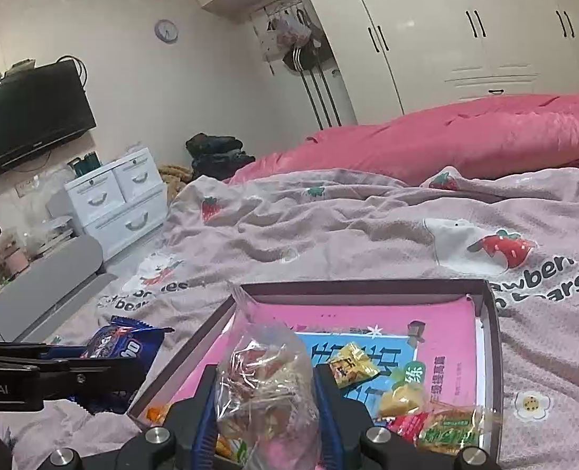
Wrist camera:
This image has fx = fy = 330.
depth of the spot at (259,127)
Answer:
3.123 m
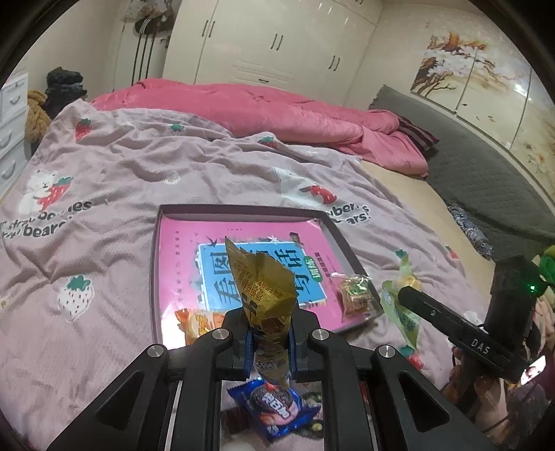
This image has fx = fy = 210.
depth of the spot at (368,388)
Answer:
0.061 m
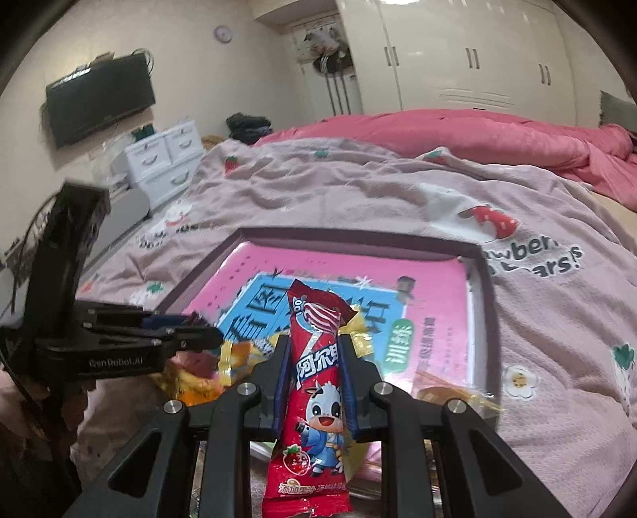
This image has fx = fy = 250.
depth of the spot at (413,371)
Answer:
0.156 m
